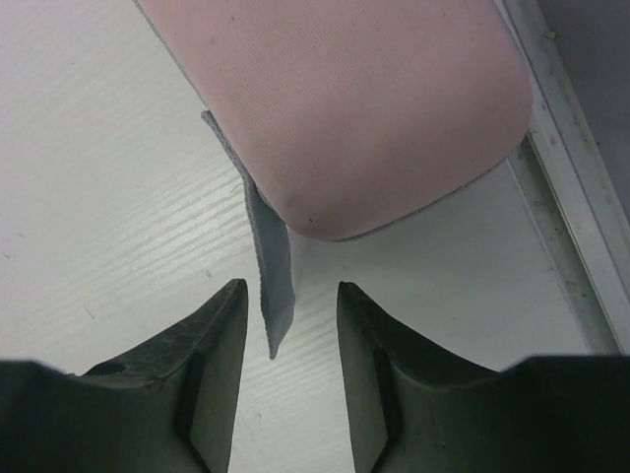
what is distance of the metal rail at (575, 177) to the camera
Answer in a sentence. Answer: The camera is 14.9 cm from the metal rail at (575, 177).
what is distance of the surface at (134, 30) to the camera
Answer in a sentence. Answer: The camera is 14.9 cm from the surface at (134, 30).
what is distance of the surface at (156, 318) to the camera
Answer in a sentence. Answer: The camera is 18.1 cm from the surface at (156, 318).
what is distance of the surface at (152, 32) to the camera
Answer in a sentence. Answer: The camera is 14.8 cm from the surface at (152, 32).
